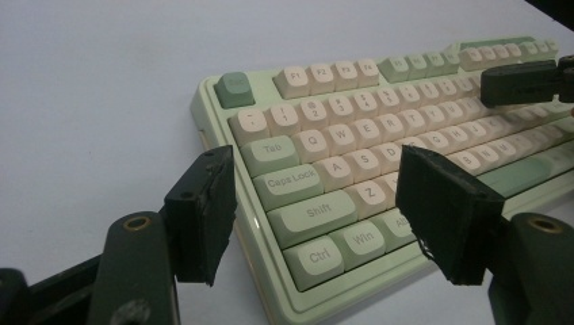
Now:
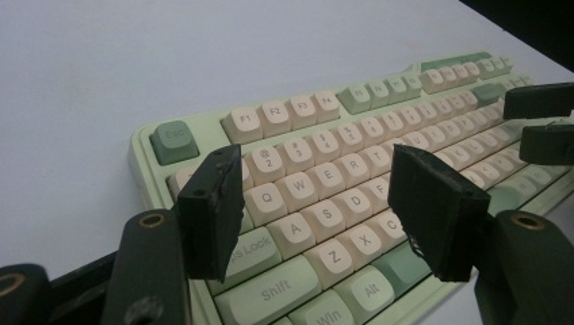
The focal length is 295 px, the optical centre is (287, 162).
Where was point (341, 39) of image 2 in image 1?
[382, 21]
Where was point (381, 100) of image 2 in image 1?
[418, 72]
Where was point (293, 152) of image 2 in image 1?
[336, 106]
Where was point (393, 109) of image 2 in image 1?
[430, 80]
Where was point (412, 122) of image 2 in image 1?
[447, 93]
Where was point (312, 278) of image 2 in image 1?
[350, 205]
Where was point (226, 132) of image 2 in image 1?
[278, 87]
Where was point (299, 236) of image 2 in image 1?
[340, 173]
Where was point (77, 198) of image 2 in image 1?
[150, 136]
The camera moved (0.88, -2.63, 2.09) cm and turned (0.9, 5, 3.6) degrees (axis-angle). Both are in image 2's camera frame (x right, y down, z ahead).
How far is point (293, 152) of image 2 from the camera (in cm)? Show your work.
In image 1: (336, 106)
Lens distortion: small
With the camera's turn undone = (336, 106) rotated by (-0.9, -5, -3.6) degrees = (306, 109)
Parallax in y = 109 - 152 = -43 px
Pixels from centre = 109 - 162 = -53 px
Depth = (focal length × move down - pixels from centre × move ahead) / parallax = (295 × (-2.63) - (-53) × 2.09) / (-43) = (-775.85 - (-110.77)) / (-43) = -665.08 / (-43) = 15.5 cm
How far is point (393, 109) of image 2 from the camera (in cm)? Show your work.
In image 1: (430, 80)
Lens distortion: small
With the camera's turn undone = (430, 80) rotated by (-0.9, -5, -3.6) degrees = (394, 80)
Parallax in y = 80 - 109 = -29 px
Pixels from centre = 80 - 162 = -82 px
Depth = (focal length × move down - pixels from centre × move ahead) / parallax = (295 × (-2.63) - (-82) × 2.09) / (-29) = (-775.85 - (-171.38)) / (-29) = -604.47 / (-29) = 20.8 cm
